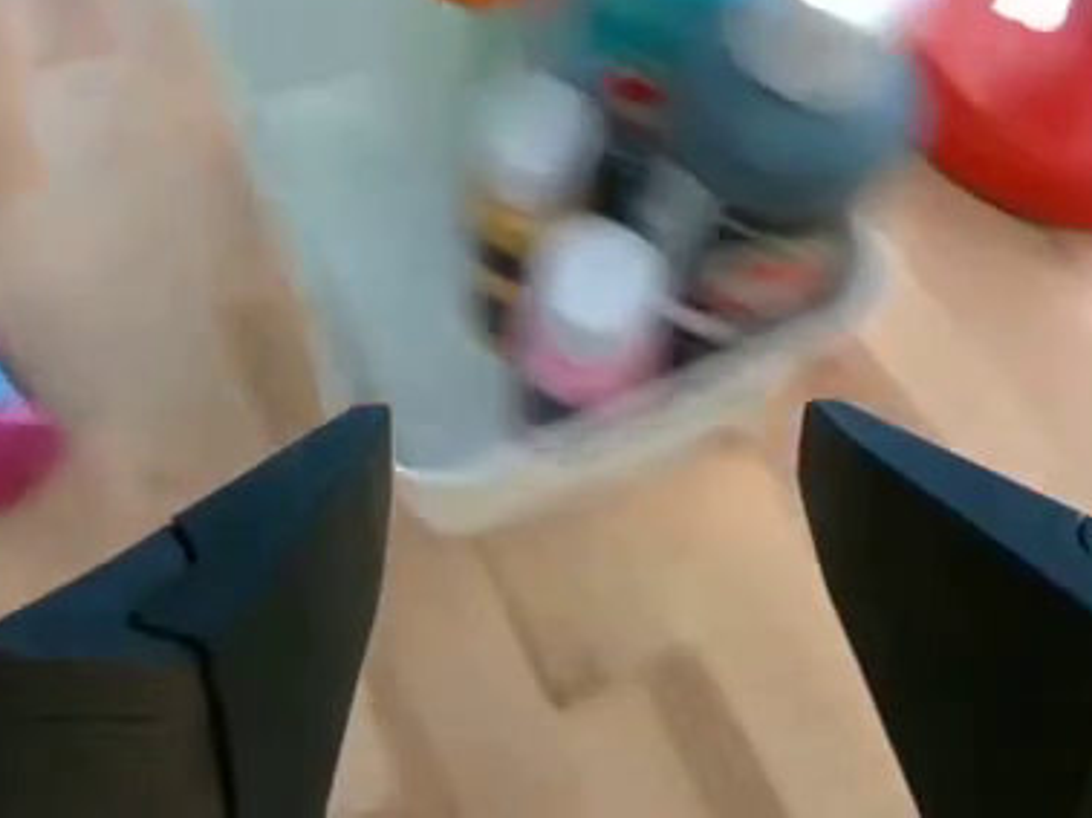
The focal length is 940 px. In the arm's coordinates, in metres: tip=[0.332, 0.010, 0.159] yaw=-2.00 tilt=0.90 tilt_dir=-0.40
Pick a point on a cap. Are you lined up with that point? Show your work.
Cap: pixel (819, 21)
Going straight down, the gripper lands at: (585, 680)
Gap right in the image ≈ 0.038 m
Gap up in the image ≈ 0.081 m
Image right, in the arm's axes = (cos(yaw), sin(yaw)) = (cos(-2.00), sin(-2.00)) = (-0.416, -0.909)
Image up, in the arm's axes = (-sin(yaw), cos(yaw)) = (0.909, -0.416)
Move = gap right × image right + gap up × image up = 0.038 × (-0.416, -0.909) + 0.081 × (0.909, -0.416) = (0.058, -0.068) m
Goal = tip + move = (0.332, 0.010) + (0.058, -0.068) = (0.390, -0.058) m
Distance to move = √(0.058² + (-0.068)²) = 0.089 m
Lined up (within 0.02 m)? 0.089 ≥ 0.02, so no
